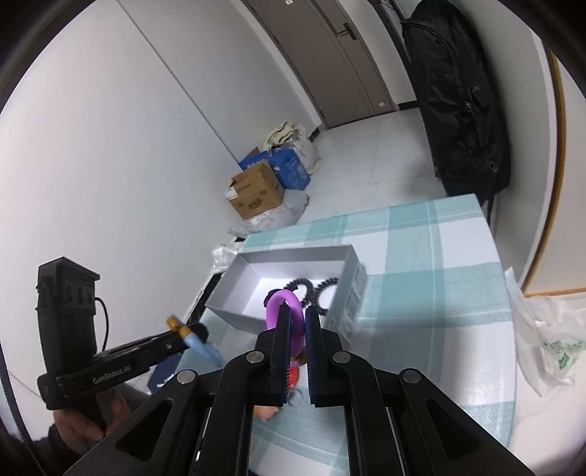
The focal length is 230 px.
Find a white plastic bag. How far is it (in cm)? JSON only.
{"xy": [288, 214], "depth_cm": 118.7}
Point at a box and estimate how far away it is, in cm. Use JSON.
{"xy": [255, 190], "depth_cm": 115.2}
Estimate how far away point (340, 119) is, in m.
2.184
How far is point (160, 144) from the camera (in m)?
0.905
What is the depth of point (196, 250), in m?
1.105
